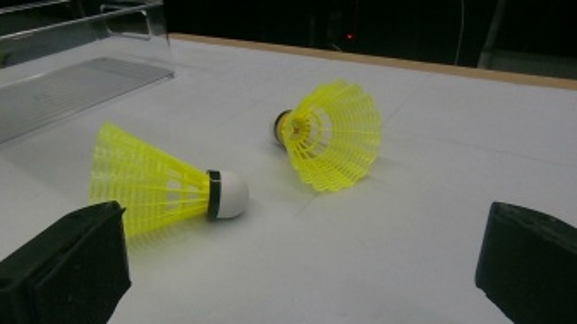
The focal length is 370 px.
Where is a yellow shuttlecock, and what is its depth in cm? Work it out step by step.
Position in the image: (328, 132)
Edge pixels: (305, 96), (362, 175)
Span in the image = sqrt((362 - 305)^2 + (175 - 96)^2) = 97 px
True span ≈ 6.1 cm
Distance from the camera = focal length * true span / span in the image = 370 * 6.1 / 97 = 23.3 cm
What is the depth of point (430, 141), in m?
0.278
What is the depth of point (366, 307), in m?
0.163
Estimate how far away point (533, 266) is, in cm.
7.5
